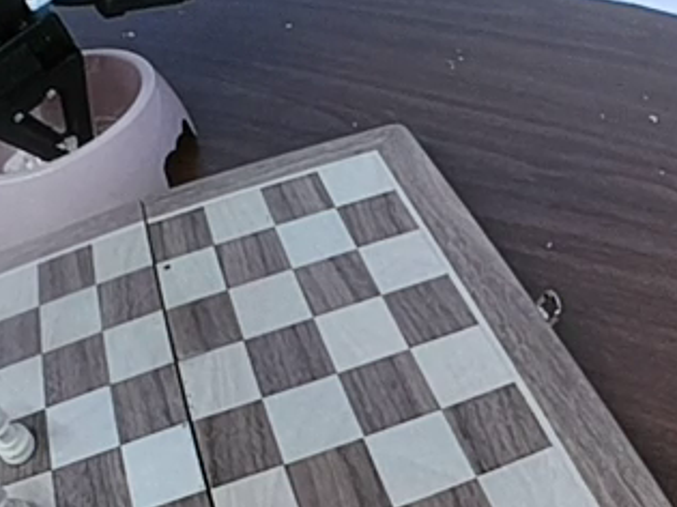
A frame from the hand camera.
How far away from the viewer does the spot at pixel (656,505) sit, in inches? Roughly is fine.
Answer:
9 inches
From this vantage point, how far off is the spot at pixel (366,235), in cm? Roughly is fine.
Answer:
33 centimeters
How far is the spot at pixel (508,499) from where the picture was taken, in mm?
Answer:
228 millimeters
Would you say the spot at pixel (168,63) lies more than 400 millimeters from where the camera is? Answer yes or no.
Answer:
yes
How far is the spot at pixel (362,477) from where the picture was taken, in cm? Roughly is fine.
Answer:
24 centimeters
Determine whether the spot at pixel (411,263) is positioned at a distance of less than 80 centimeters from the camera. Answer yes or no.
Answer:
yes
